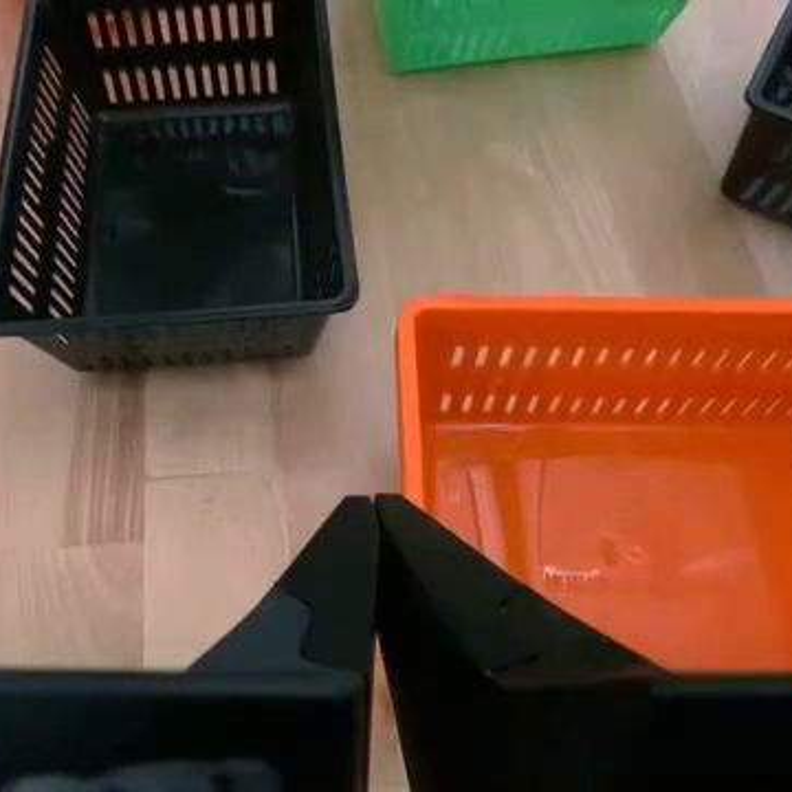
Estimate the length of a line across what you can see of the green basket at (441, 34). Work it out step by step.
Real span ≈ 12.4 cm
Edge pixels: (383, 36), (658, 36)
Span in the image = 658 - 383 = 275 px
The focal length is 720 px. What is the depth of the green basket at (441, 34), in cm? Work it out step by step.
Distance from the camera = focal length * real span / span in the image = 720 * 12.4 / 275 = 32.5 cm
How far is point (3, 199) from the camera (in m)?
0.218
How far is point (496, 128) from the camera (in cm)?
30.0
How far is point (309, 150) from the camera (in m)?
0.260
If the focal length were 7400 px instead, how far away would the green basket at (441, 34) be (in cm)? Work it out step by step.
Distance from the camera = focal length * real span / span in the image = 7400 * 12.4 / 275 = 333.7 cm
